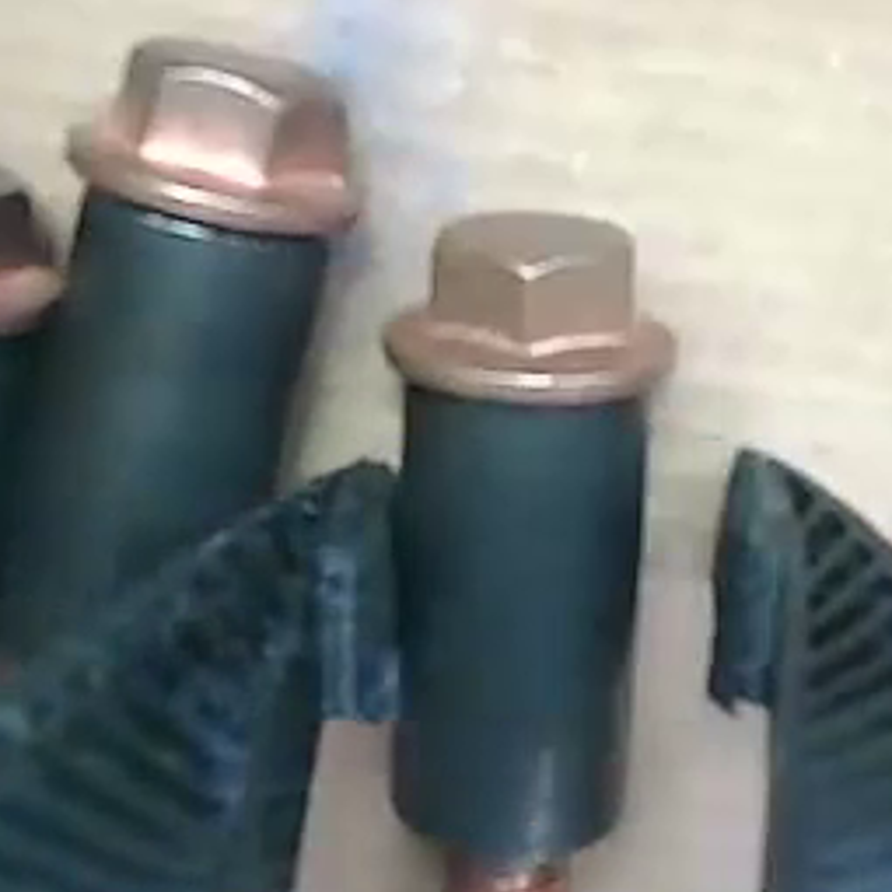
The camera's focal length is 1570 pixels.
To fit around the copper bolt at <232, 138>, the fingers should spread 1.6 cm.
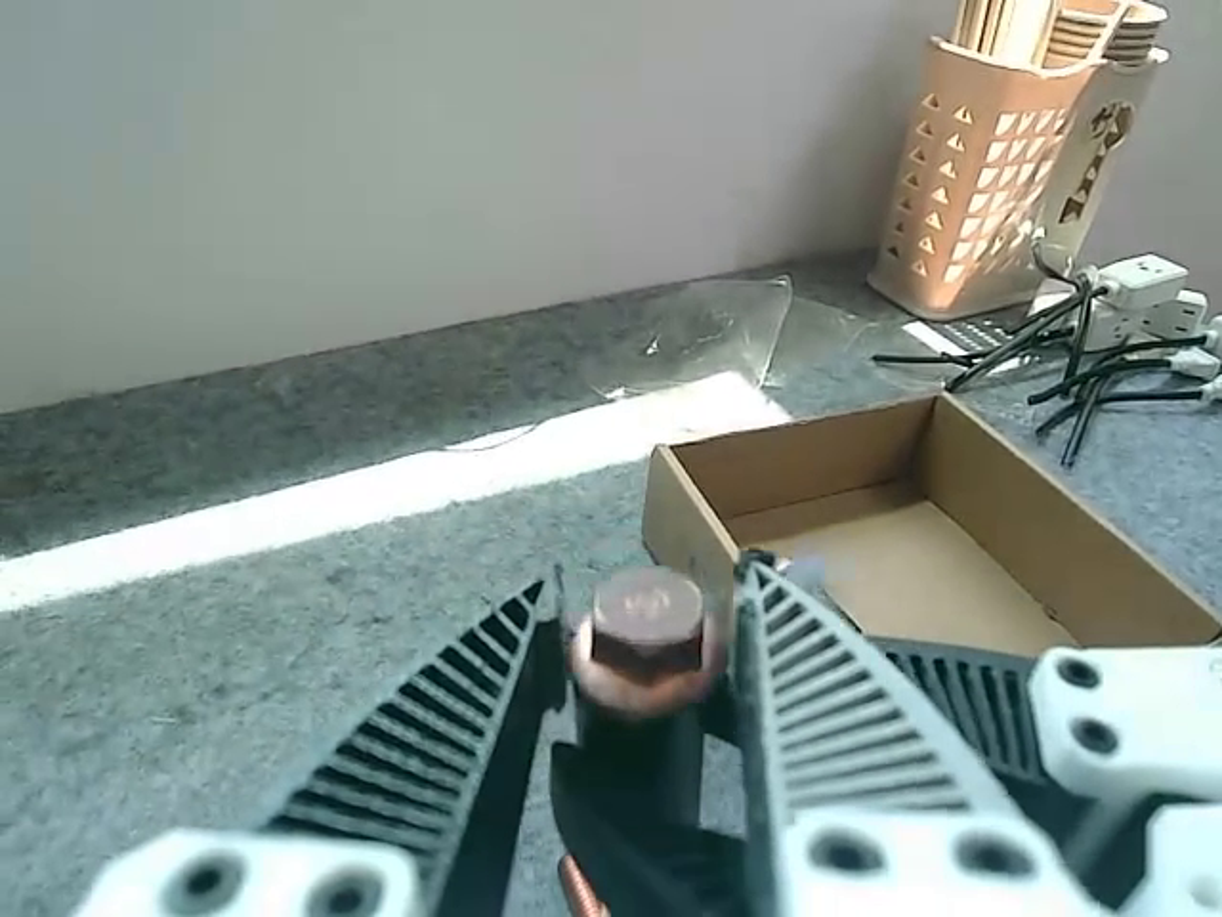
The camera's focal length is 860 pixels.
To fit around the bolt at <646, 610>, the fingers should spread 1.5 cm.
